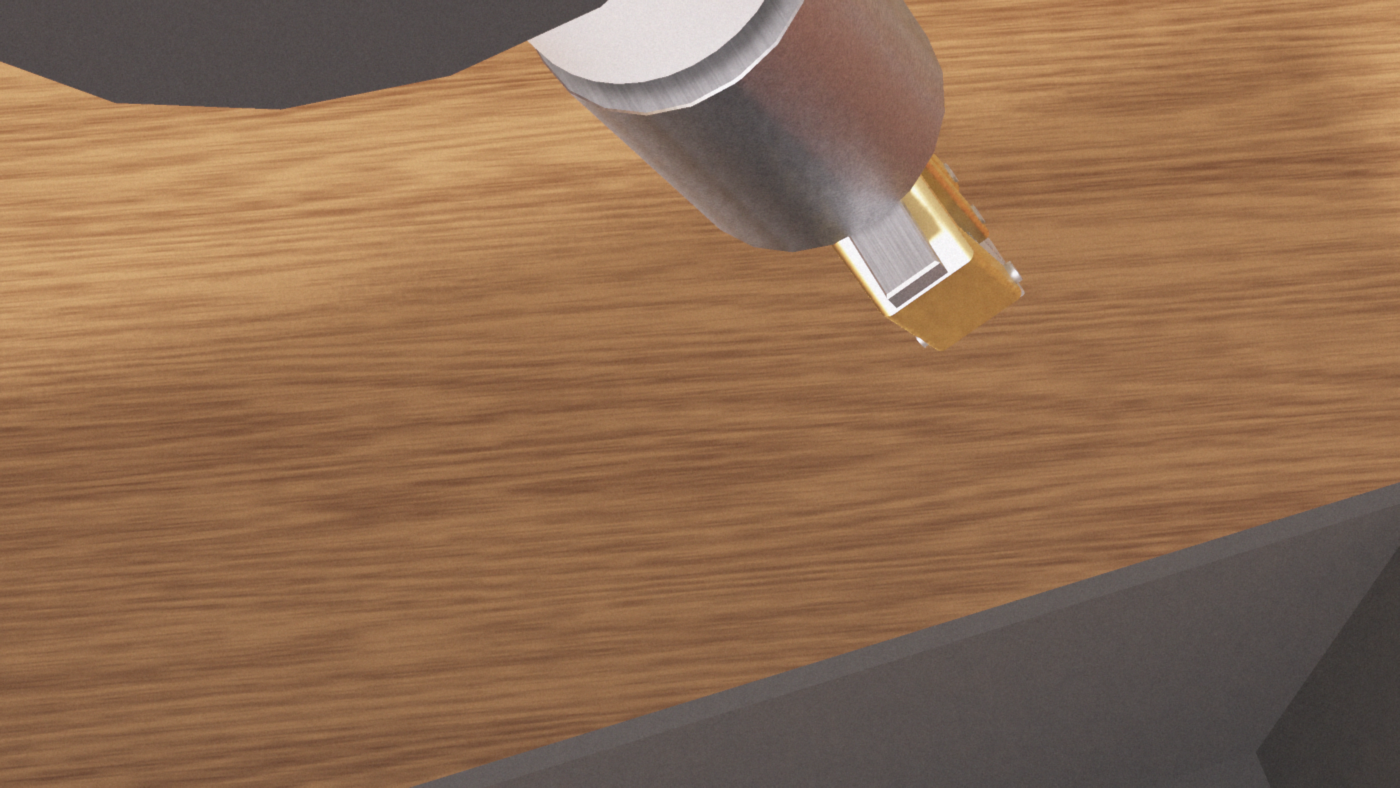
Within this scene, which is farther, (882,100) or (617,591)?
(617,591)

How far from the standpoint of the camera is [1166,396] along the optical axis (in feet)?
2.550

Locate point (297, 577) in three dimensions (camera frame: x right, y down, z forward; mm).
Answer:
(-100, 45, 747)

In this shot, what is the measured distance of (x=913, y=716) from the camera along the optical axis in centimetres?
60.4

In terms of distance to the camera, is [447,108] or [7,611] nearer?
[7,611]

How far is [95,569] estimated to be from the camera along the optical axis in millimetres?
746

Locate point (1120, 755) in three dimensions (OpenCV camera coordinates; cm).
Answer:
(9.6, 8.3, 69.2)

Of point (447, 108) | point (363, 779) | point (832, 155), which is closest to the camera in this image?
point (832, 155)

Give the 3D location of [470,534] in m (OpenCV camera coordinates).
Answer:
(-0.057, 0.035, 0.754)

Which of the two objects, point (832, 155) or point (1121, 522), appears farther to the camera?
point (1121, 522)

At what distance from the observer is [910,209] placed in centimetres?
54.3

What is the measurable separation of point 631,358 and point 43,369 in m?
0.150

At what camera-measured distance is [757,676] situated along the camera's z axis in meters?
0.742

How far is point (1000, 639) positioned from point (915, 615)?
17.4 cm

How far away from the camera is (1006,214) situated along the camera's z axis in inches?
31.38

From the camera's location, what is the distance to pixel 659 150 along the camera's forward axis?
49.8 cm

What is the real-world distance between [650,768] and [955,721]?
0.075 metres

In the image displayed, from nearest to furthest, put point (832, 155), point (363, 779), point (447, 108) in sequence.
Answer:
point (832, 155) → point (363, 779) → point (447, 108)

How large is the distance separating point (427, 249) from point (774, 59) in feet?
1.046

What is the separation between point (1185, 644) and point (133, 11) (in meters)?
0.318

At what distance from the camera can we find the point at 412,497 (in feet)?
2.484

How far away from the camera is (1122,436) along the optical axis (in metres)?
0.772

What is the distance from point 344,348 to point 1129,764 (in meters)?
0.226
